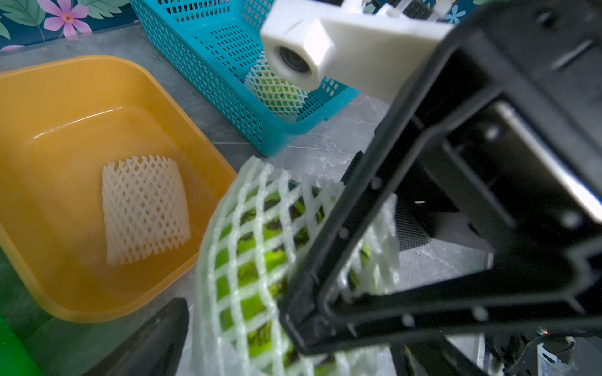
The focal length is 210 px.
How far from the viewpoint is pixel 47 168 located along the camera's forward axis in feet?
0.742

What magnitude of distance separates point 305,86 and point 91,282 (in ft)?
0.813

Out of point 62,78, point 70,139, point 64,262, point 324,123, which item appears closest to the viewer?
point 64,262

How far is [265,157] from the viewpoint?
1.062 ft

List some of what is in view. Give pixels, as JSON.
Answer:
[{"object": "flat spare foam net", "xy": [145, 208]}, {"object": "stretched foam net", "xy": [247, 247]}]

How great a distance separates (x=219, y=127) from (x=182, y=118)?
9.1cm

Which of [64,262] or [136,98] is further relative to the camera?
[136,98]

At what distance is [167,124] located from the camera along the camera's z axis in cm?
26.1

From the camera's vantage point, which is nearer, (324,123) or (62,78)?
(62,78)

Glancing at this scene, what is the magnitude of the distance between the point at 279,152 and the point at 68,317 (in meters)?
0.252

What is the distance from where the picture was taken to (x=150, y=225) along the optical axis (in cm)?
20.6

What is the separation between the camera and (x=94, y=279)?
0.647 ft

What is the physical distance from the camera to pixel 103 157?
249 mm

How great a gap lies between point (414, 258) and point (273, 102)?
310mm

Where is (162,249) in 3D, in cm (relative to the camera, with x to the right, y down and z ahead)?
(-13.1, 5.8, 21.5)

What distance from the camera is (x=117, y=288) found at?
7.86 inches

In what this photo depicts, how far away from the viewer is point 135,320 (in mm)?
195

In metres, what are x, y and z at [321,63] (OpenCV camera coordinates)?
(0.015, -0.057, 0.101)
